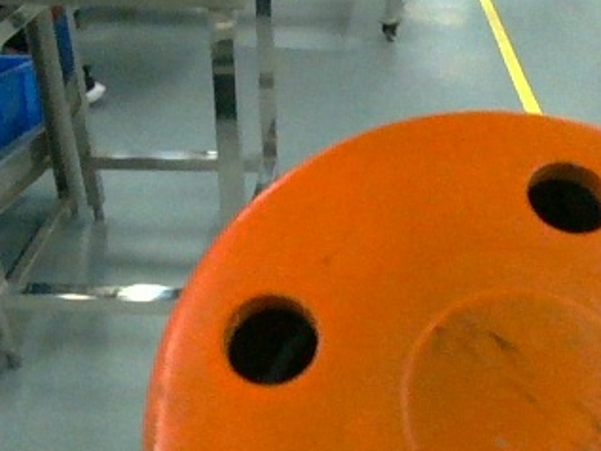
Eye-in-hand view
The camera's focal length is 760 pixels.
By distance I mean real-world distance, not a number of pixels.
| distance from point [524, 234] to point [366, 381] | 2.4 cm |
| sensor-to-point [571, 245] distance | 8.0 cm |
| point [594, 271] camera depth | 7.8 cm |
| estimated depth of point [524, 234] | 8.2 cm |
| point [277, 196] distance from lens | 8.5 cm |
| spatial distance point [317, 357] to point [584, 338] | 2.7 cm |
